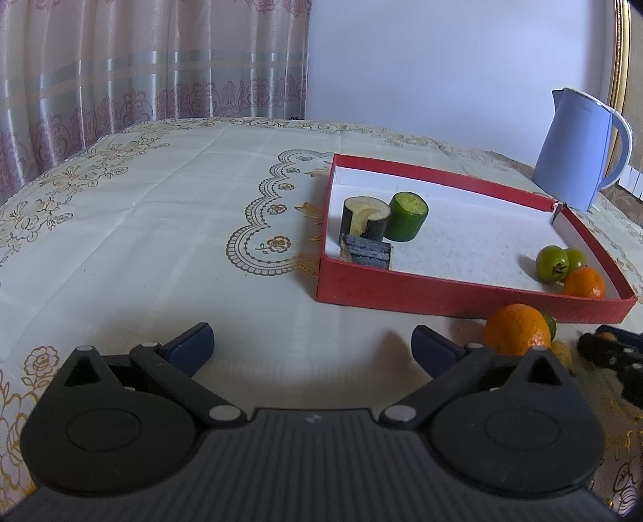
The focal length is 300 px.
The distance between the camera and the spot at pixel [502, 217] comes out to 302 millimeters.
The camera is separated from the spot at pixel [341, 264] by 161 millimeters.
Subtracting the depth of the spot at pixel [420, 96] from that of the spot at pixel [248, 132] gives -506 millimeters.
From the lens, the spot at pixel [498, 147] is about 949 millimeters away.
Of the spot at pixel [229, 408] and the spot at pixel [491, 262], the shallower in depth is the spot at pixel [229, 408].
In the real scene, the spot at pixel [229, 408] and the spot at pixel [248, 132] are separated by 495 millimeters, point to point.
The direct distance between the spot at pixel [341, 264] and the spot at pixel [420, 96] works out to 1104 millimeters.
